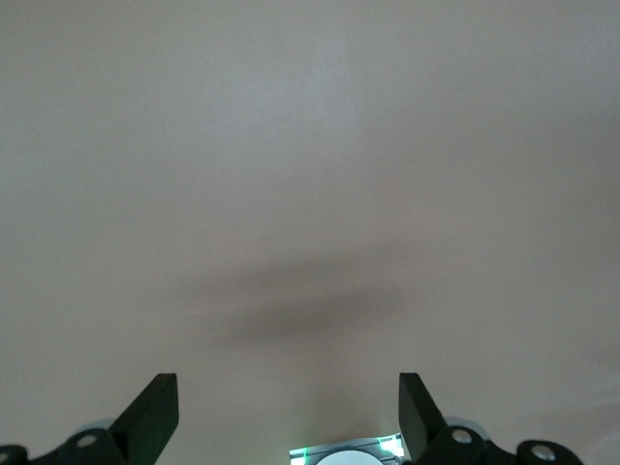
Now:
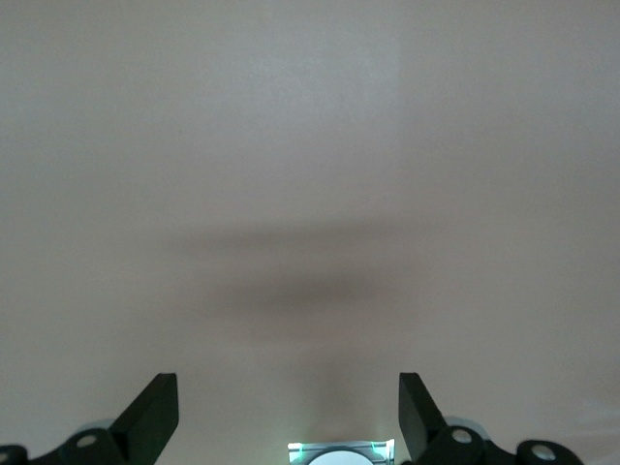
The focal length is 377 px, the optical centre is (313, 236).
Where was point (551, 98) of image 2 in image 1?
[507, 53]
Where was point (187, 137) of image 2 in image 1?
[143, 138]
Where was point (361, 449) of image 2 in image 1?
[367, 447]
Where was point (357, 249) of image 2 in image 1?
[332, 233]
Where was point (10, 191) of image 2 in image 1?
out of view
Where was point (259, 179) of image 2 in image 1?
[220, 173]
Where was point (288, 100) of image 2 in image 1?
[239, 88]
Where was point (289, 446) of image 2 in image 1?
[290, 452]
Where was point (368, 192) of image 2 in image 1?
[334, 172]
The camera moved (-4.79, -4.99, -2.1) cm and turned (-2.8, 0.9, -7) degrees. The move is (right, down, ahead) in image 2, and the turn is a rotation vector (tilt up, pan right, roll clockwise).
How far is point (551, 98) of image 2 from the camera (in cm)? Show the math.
In image 1: (507, 53)
Lens distortion: small
Without the rotation = (507, 53) rotated by (2.8, -0.9, 7) degrees = (526, 57)
Shift in y = 57 - 98 = -41 px
Pixels from centre = 57 - 236 = -179 px
Depth = (focal length * move down - pixels from centre * move ahead) / shift = (377 * (-4.99) - (-179) * (-2.1)) / (-41) = (-1881.23 - 375.9) / (-41) = -2257.13 / (-41) = 55.1 cm
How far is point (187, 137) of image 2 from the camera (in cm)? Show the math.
In image 1: (143, 138)
Lens distortion: small
Without the rotation = (143, 138) rotated by (2.8, -0.9, 7) degrees = (148, 96)
Shift in y = 96 - 137 = -41 px
Pixels from centre = 96 - 236 = -140 px
Depth = (focal length * move down - pixels from centre * move ahead) / shift = (377 * (-4.99) - (-140) * (-2.1)) / (-41) = (-1881.23 - 294) / (-41) = -2175.23 / (-41) = 53.1 cm
